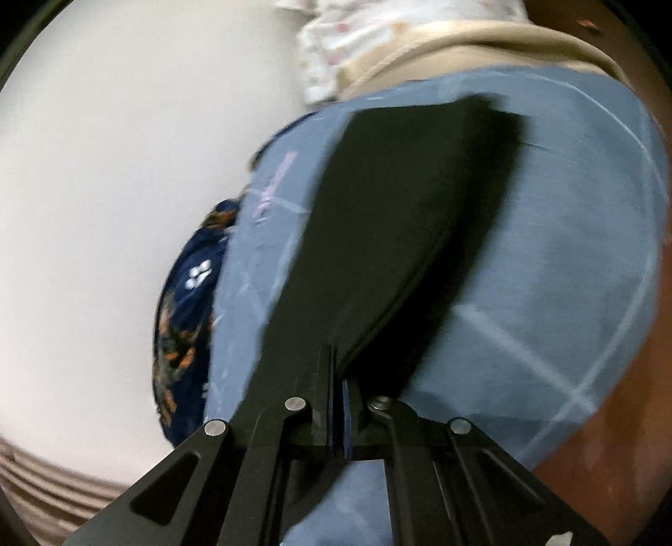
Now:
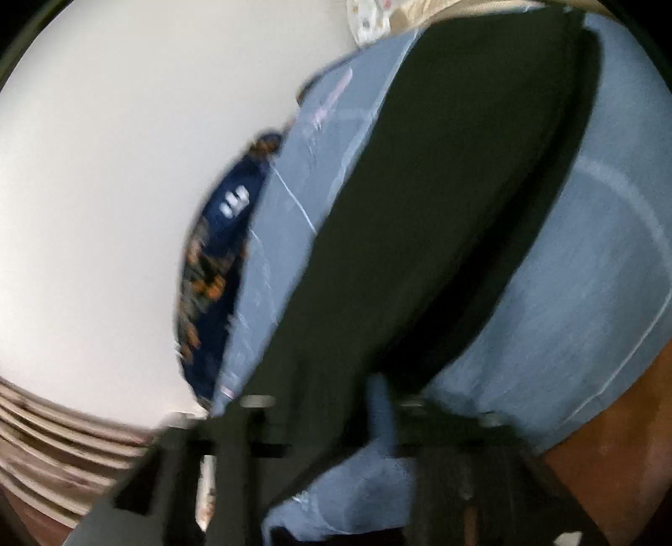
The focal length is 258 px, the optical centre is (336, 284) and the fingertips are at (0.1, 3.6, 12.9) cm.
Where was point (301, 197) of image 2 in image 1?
[256, 275]
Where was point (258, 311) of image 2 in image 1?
[227, 381]
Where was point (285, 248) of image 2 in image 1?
[246, 325]
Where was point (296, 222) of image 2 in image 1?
[254, 300]
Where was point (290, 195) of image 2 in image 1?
[246, 273]
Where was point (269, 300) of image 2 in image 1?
[236, 371]
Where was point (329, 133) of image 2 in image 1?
[276, 214]
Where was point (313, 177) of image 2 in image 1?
[264, 255]
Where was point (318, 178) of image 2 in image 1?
[268, 258]
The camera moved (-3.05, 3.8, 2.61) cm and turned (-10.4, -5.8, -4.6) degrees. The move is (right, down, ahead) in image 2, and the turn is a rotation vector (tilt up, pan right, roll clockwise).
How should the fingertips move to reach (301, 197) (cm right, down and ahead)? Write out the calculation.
In image 1: (256, 275)
Lens distortion: too large to triangulate
Depth ~ 28.7 cm
Right of the camera ~ -4.0 cm
Down from the camera ~ -10.1 cm
Offset = (right, down, depth) - fingertips = (-4.0, -10.1, 28.7) - (0.1, 3.6, 12.9) = (-4.1, -13.7, 15.8) cm
Between the fingers? no
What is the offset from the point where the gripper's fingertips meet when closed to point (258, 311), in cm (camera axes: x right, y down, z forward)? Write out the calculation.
In image 1: (227, 381)
Lens distortion: too large to triangulate
Depth ~ 36.5 cm
Right of the camera ~ -11.5 cm
Down from the camera ~ 4.0 cm
Offset = (right, down, depth) - fingertips = (-11.5, 4.0, 36.5) - (0.1, 3.6, 12.9) = (-11.6, 0.4, 23.6) cm
Between the fingers? no
